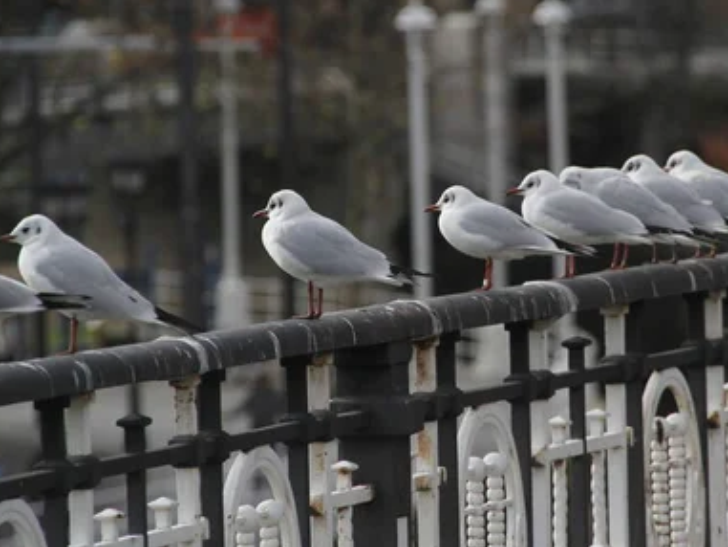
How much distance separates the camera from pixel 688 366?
12627 mm

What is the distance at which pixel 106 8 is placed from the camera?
75843 millimetres

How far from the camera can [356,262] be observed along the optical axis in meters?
13.5

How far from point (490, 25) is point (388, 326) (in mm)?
65885

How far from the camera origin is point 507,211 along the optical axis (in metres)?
14.7

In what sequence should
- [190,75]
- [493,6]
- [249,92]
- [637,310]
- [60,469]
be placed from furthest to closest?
[249,92]
[493,6]
[190,75]
[637,310]
[60,469]

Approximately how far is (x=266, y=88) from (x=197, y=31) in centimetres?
127

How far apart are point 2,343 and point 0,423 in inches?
94.7

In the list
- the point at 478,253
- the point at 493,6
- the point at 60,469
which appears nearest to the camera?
the point at 60,469

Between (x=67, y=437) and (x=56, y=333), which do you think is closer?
(x=67, y=437)

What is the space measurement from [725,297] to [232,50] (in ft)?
193

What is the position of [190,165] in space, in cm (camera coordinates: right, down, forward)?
(-166, -103, 5383)

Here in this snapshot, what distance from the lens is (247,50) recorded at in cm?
7582

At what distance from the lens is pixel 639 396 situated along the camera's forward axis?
40.0ft

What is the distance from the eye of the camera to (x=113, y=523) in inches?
379

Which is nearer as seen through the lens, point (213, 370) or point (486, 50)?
point (213, 370)

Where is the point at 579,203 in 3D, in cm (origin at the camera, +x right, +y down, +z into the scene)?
(55, -18, 1442)

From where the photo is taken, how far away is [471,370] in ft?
206

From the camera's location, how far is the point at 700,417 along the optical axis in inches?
497

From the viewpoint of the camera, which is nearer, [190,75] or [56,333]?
[190,75]

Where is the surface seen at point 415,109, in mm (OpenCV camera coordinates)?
(550, -1741, 60212)

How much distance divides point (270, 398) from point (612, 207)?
118 ft

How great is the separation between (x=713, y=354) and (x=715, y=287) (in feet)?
0.70
